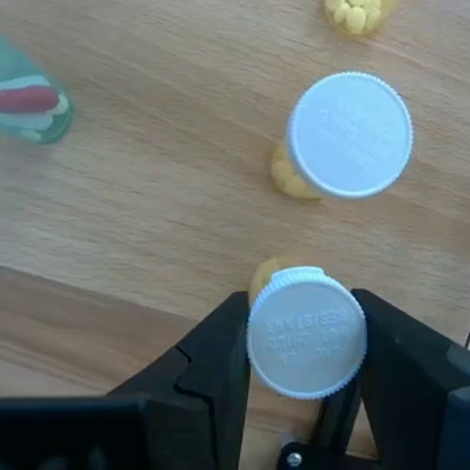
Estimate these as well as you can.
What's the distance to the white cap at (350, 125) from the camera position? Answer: I'd say 3.5 inches.
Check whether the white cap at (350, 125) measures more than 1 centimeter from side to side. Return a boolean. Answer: true
